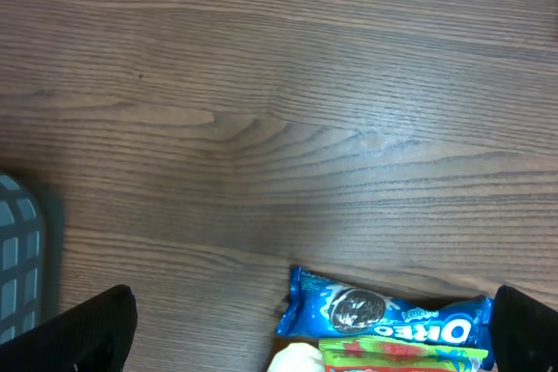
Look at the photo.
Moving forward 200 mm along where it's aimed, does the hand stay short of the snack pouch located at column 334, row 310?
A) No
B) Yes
A)
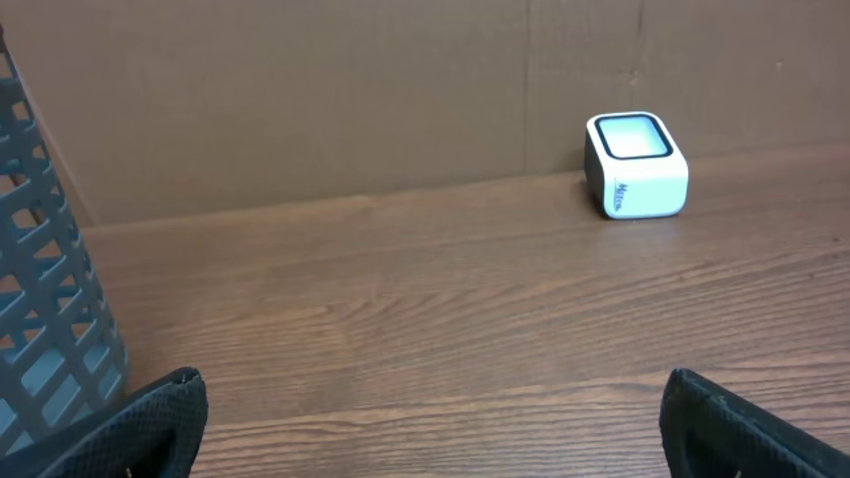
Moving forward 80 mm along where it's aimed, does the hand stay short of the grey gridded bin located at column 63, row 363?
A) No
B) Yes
B)
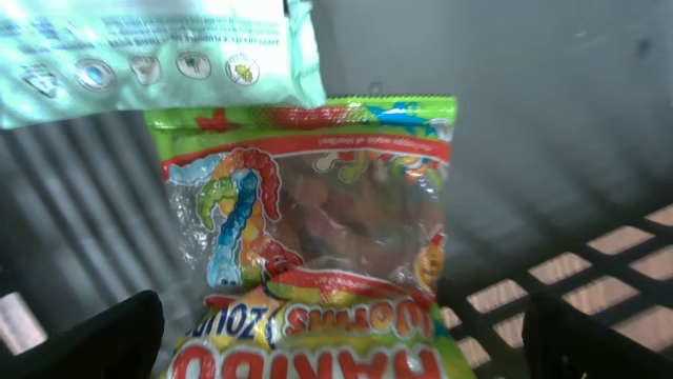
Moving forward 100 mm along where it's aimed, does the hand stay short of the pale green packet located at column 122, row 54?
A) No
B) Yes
A)
